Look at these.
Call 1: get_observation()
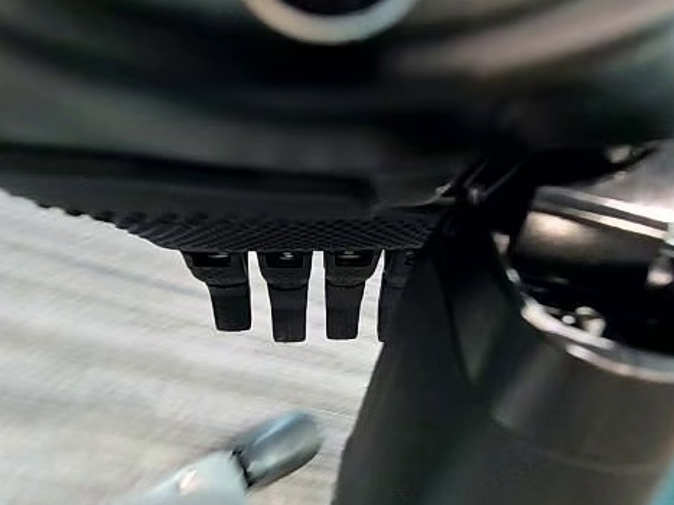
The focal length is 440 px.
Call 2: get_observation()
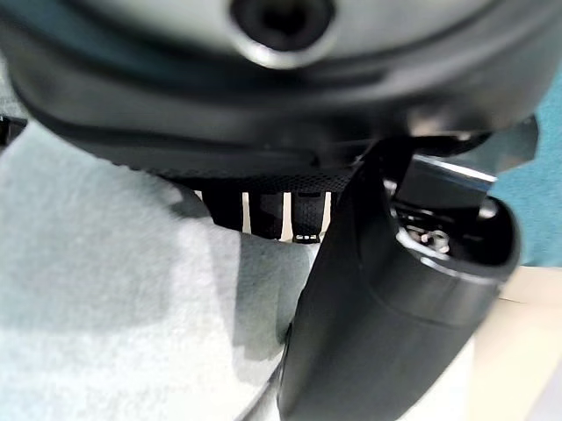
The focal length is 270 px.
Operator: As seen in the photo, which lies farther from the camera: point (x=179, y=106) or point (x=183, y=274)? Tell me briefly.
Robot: The more distant is point (x=183, y=274).
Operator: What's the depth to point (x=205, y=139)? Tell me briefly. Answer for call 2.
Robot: That's 2.3 inches.
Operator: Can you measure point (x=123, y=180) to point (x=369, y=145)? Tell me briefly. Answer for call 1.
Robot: approx 1.3 inches
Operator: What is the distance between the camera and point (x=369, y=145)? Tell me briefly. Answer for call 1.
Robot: Depth: 2.2 inches.
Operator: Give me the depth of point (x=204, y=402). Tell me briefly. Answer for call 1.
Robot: Roughly 21.3 inches.
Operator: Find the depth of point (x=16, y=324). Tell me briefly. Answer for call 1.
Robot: Around 21.1 inches.
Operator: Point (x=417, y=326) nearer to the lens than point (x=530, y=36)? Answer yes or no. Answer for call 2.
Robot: no
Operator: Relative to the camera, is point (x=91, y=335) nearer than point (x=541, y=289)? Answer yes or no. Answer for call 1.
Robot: no
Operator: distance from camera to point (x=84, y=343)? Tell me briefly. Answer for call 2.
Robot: I'd estimate 3.0 inches.
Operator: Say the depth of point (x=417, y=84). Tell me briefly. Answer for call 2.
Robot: Depth: 1.8 inches.
